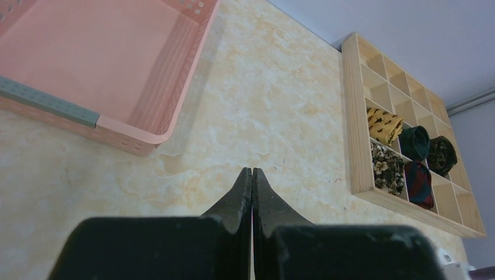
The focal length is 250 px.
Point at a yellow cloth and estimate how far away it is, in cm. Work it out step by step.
Pixel: (384, 122)
Edge pixels: (368, 121), (400, 133)
Size in the image = sqrt((400 - 368)^2 + (133 - 121)^2) = 34 px
Physical size ≈ 7.1 cm
Depth = focal length * physical size / size in the image = 250 * 7.1 / 34 = 52.2 cm
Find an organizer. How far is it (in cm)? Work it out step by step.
Pixel: (382, 87)
Edge pixels: (363, 38), (421, 221)
Size in the image = sqrt((421 - 363)^2 + (221 - 38)^2) = 192 px
Physical size ≈ 48.5 cm
Depth = focal length * physical size / size in the image = 250 * 48.5 / 192 = 63.2 cm
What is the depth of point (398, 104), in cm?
70.9
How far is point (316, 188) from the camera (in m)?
0.450
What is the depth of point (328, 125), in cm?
53.7
